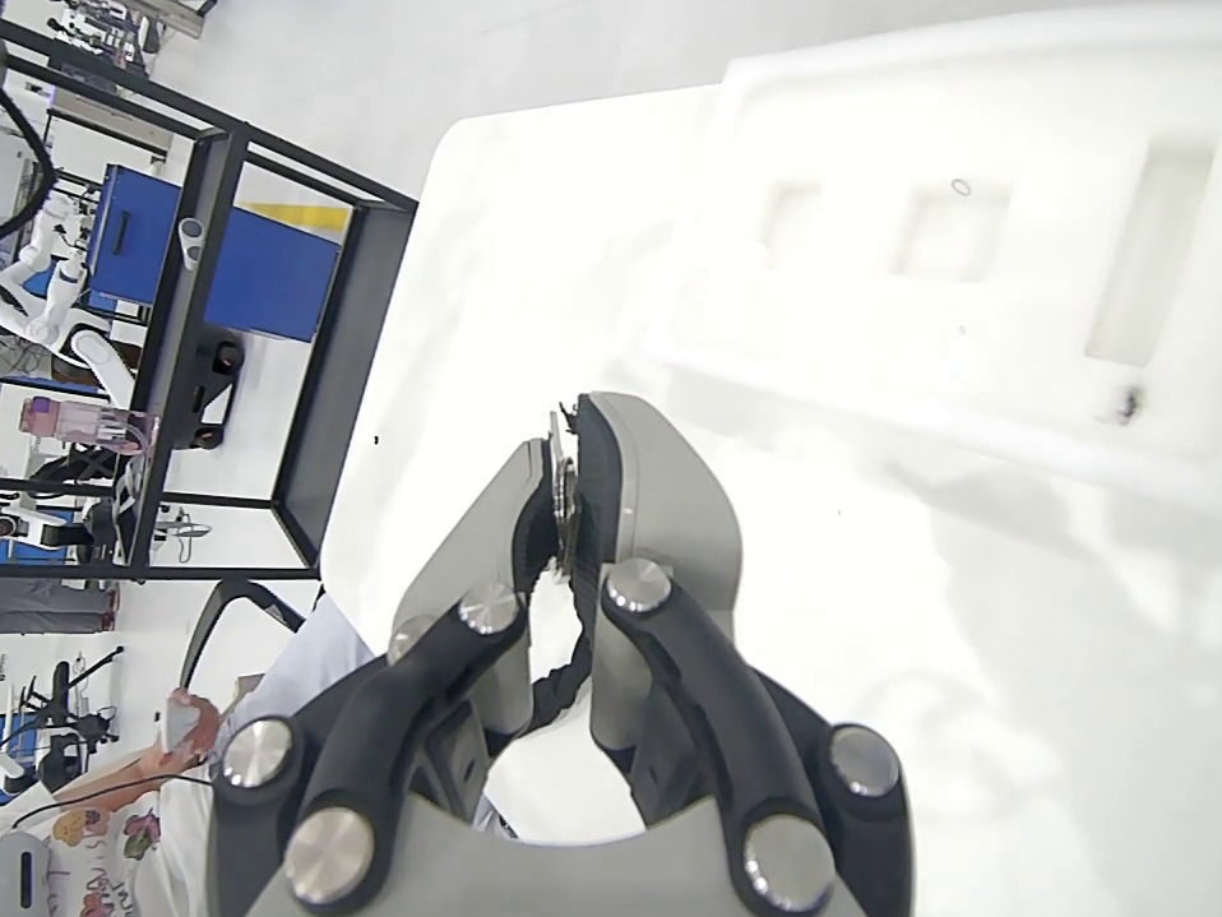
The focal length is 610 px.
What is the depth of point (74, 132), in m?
4.642
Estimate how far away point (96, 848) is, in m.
0.756
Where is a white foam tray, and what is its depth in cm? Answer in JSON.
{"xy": [1052, 240], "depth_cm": 25.8}
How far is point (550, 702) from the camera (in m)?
0.453
